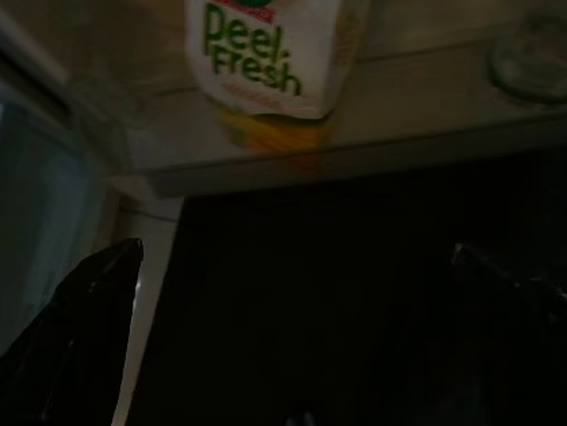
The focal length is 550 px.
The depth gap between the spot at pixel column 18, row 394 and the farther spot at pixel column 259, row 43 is 19.5 cm.
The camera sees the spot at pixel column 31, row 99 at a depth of 42.0 cm.
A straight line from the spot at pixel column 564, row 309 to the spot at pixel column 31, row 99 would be 42.6 cm long.
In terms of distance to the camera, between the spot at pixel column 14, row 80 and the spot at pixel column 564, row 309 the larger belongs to the spot at pixel column 14, row 80.
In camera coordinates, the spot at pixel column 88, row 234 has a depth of 59.6 cm.
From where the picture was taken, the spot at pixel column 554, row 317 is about 8.1 cm away.
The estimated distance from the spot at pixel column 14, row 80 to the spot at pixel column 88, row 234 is 23.6 cm.
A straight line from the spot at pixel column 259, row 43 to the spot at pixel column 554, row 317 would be 21.3 cm long.
